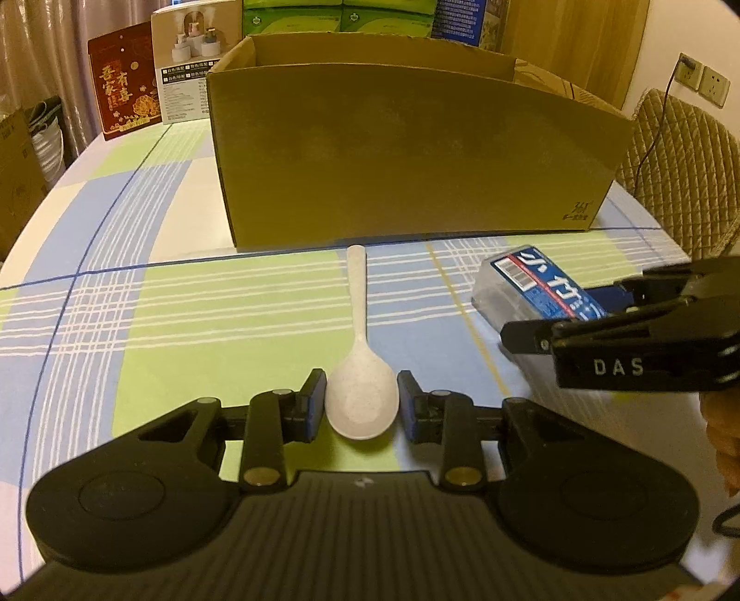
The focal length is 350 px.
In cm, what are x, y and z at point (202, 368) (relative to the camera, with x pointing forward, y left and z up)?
(17.3, 8.9, -4.1)

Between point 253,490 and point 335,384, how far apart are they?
0.100 meters

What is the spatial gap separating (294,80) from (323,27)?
320 mm

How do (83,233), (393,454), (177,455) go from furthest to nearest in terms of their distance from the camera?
(83,233), (393,454), (177,455)

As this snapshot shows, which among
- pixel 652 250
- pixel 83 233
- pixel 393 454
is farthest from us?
pixel 652 250

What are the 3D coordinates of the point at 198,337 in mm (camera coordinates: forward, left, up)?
(187, 98, -25)

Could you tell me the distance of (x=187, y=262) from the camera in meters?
0.227

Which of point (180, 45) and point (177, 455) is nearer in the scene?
point (177, 455)

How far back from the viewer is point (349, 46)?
1.006 feet

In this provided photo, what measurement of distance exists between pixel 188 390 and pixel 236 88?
0.164m

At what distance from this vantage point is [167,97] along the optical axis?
37.7cm

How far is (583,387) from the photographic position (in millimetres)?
114

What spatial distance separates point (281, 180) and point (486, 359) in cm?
16.5

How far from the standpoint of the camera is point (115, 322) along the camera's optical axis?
185 mm

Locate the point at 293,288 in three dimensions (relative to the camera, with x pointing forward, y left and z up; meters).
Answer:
(0.221, 0.046, 0.004)

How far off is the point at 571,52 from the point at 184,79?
2.662 feet

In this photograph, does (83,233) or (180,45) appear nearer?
(83,233)

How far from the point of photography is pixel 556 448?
63mm

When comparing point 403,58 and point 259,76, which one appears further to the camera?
point 403,58

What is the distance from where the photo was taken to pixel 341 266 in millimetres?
239

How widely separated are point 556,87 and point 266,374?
0.394 metres

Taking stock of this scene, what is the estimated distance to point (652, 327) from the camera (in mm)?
93

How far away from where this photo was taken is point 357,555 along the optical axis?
0.136 feet
